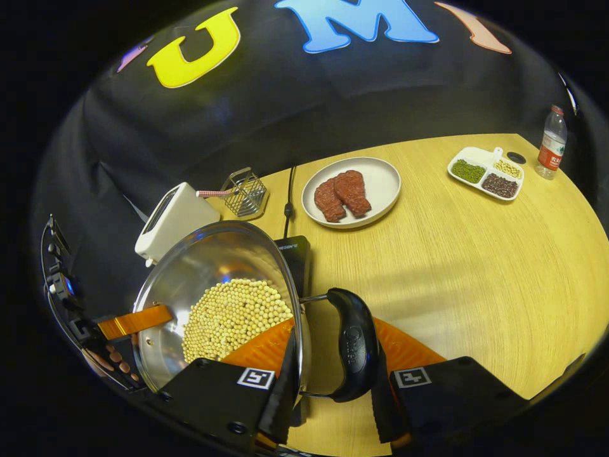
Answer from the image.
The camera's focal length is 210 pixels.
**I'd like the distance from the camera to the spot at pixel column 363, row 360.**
About 74 mm

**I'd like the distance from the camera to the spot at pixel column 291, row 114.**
About 462 mm

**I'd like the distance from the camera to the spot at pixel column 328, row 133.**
About 498 mm

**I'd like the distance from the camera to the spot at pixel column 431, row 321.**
About 196 mm

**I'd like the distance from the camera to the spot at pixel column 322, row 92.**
About 403 mm

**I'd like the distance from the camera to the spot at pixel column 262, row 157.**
About 574 mm

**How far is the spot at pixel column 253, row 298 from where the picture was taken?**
About 200 mm

